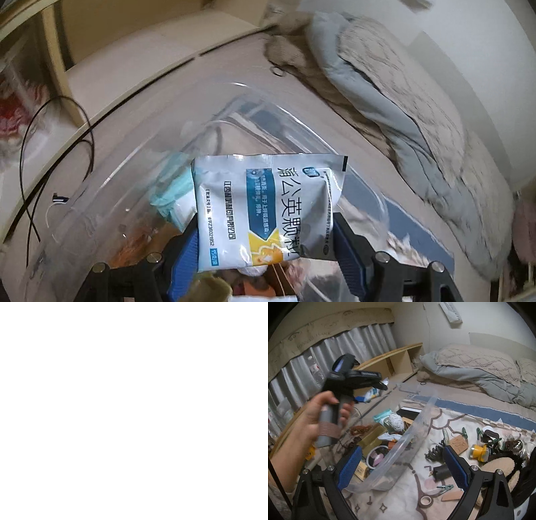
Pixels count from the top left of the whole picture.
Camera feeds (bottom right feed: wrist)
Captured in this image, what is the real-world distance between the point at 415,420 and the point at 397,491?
246 millimetres

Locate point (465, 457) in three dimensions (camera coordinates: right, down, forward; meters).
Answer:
(0.226, 0.146, 0.302)

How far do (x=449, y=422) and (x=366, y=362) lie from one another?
0.609m

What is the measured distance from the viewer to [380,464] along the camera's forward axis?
172 millimetres

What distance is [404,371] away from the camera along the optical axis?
1.028 meters

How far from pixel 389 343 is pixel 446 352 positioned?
2.406 ft

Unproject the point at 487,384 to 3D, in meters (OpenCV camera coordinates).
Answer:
(0.547, -0.210, 0.472)

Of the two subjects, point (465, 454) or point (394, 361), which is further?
point (394, 361)

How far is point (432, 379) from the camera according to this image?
764 mm

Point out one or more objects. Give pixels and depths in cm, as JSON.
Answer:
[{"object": "patterned cloth", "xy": [407, 495], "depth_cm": 26.0}, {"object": "yellow headlamp", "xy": [480, 452], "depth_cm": 25.9}]

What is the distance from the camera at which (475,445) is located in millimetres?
280

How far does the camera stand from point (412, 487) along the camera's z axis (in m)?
0.276

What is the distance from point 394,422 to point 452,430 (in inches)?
9.85

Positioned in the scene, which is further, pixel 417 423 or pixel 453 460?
pixel 417 423

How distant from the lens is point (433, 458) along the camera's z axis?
317 millimetres

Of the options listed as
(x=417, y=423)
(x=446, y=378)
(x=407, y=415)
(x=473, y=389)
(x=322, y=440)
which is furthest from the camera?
(x=446, y=378)

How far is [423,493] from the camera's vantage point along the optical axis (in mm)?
253

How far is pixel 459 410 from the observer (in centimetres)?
46.8
